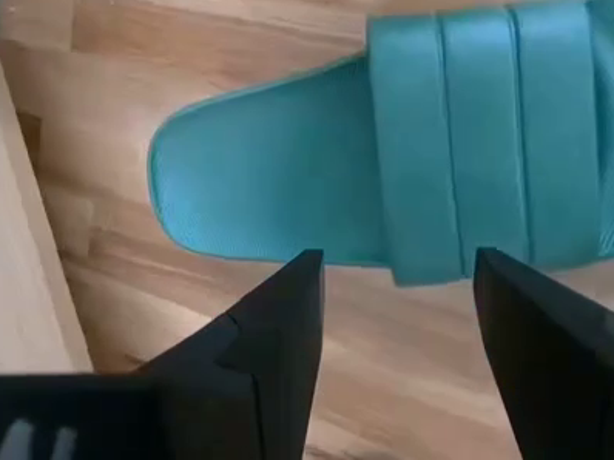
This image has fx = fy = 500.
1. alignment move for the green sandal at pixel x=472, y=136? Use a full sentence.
Getting the TCP in line with the green sandal at pixel x=472, y=136 takes 28 mm to the right and 12 mm up.
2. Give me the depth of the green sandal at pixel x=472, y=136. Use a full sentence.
The green sandal at pixel x=472, y=136 is at a depth of 169 mm.
